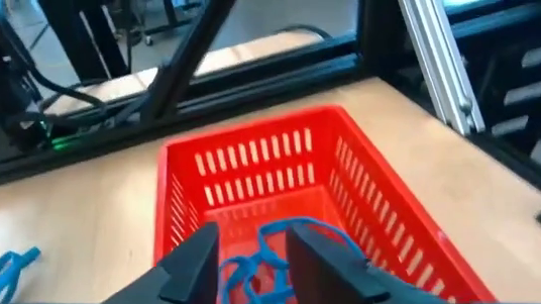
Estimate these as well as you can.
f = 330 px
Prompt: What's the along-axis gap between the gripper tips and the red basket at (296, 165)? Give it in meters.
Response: 0.111 meters

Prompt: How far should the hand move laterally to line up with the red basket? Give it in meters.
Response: right by 0.037 meters

